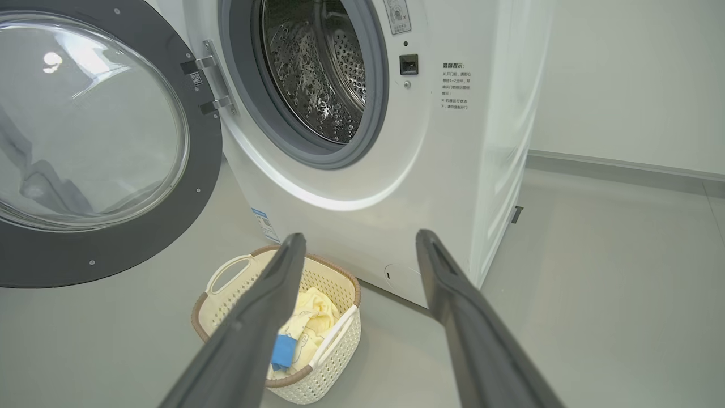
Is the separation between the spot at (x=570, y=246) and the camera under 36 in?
Yes.
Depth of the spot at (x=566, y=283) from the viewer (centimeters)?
57.6 cm.
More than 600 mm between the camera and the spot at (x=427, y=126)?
No.
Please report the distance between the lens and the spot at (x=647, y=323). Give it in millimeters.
484 mm.
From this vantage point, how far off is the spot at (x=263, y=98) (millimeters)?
520 mm.
